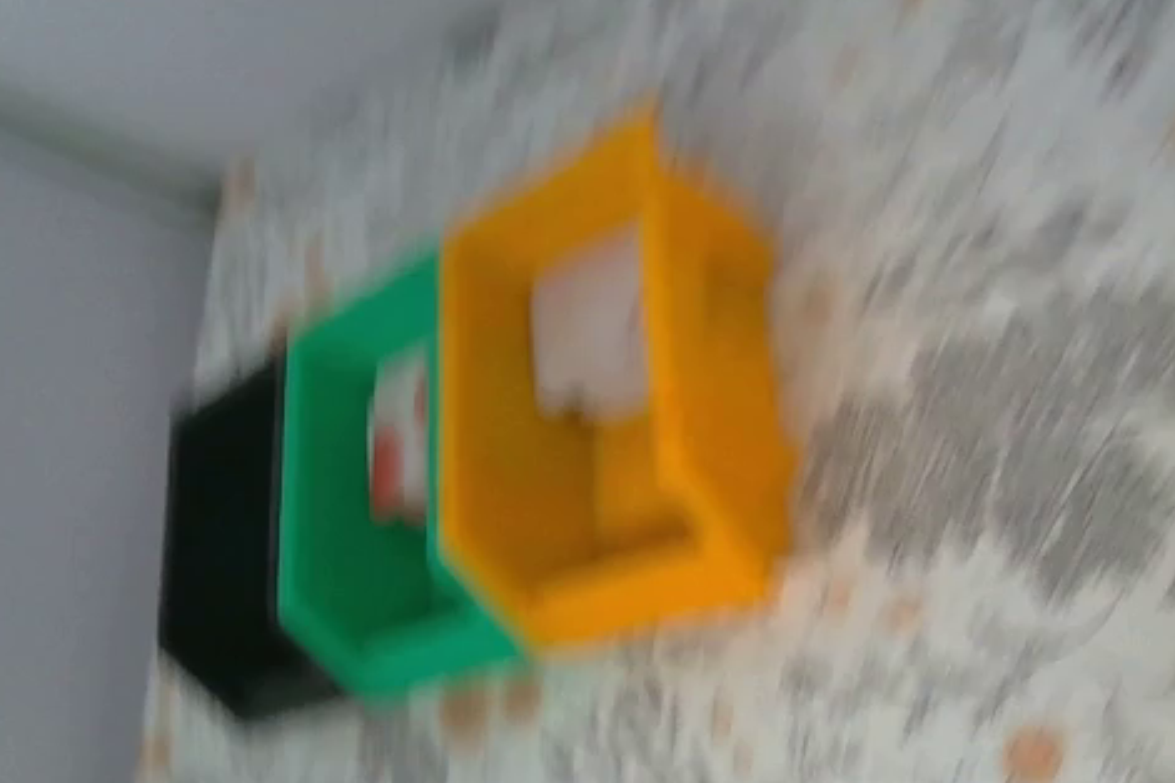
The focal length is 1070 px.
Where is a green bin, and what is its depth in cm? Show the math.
Pixel: (380, 612)
Opposite edges: (331, 317), (410, 688)
Apparent size = √((410 − 331)² + (688 − 317)²) = 379 px
True size ≈ 18.0 cm
Depth = focal length × true size ÷ apparent size = 1070 × 18.0 ÷ 379 = 50.8 cm
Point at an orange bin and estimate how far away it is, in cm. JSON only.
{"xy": [614, 519], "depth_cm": 46.5}
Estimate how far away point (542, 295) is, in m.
0.462
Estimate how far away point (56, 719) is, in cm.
72.0
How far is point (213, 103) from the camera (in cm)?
71.3
